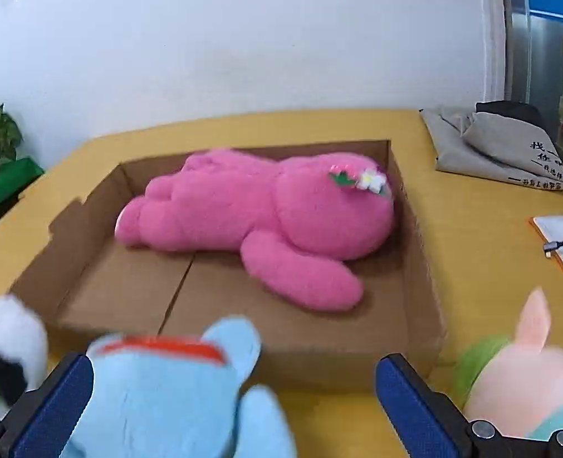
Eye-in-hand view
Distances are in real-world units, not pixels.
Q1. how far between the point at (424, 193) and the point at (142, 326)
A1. about 45.4 centimetres

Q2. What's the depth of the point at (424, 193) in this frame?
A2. about 52.0 centimetres

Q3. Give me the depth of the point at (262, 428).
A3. about 18.3 centimetres

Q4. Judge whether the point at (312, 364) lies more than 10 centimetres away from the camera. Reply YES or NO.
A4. YES

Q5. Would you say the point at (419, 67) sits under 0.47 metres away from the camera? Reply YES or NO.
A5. NO

